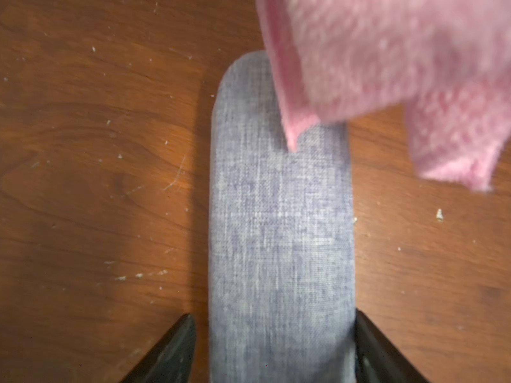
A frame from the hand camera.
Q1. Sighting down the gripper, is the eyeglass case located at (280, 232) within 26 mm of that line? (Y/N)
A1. N.

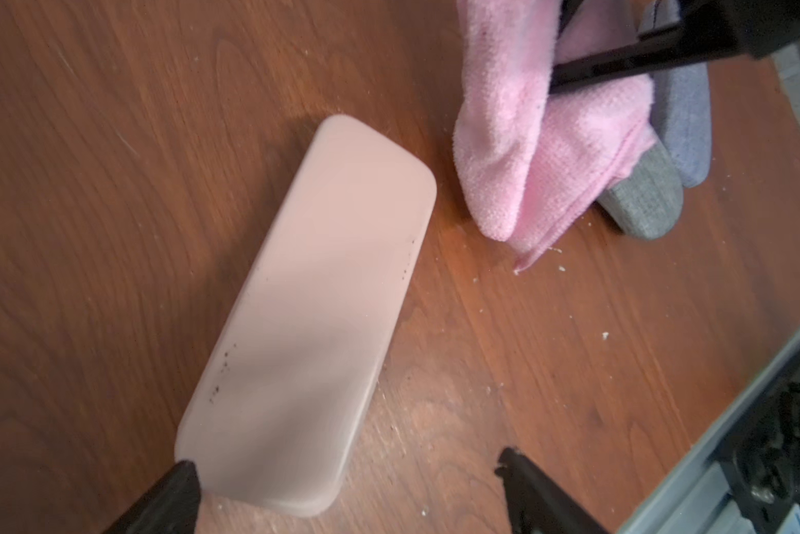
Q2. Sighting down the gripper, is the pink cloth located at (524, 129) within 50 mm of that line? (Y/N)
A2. N.

